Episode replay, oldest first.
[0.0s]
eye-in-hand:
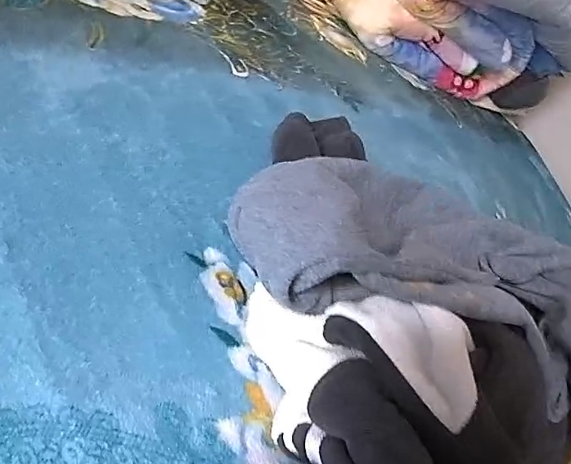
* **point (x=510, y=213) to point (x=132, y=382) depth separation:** 56.2 cm
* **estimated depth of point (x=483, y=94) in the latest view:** 108.7 cm
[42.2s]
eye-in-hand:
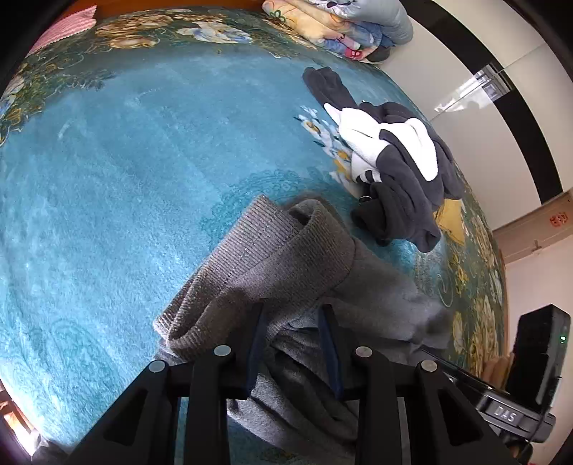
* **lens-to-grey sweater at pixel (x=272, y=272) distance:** 12.0 cm
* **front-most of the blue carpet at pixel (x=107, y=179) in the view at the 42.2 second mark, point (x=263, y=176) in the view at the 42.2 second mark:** the blue carpet at pixel (x=107, y=179) in the view at the 42.2 second mark
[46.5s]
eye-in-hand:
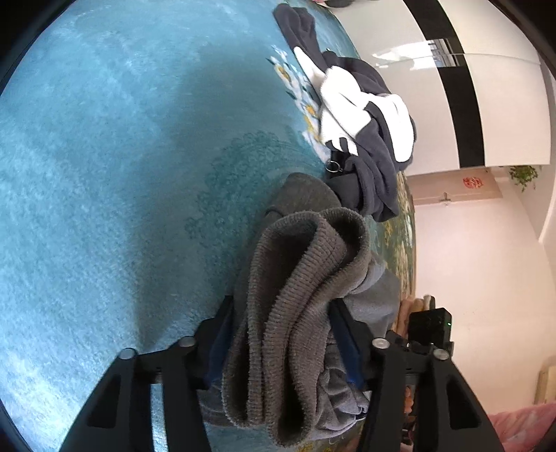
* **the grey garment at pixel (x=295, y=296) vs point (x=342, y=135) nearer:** the grey garment at pixel (x=295, y=296)
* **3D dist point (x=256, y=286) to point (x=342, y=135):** 22.4 cm
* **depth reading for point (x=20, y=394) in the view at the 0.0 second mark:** 19.4 cm
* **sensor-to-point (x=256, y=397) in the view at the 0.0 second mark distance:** 27.2 cm
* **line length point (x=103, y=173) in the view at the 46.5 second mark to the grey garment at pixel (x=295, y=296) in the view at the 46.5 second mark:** 10.8 cm
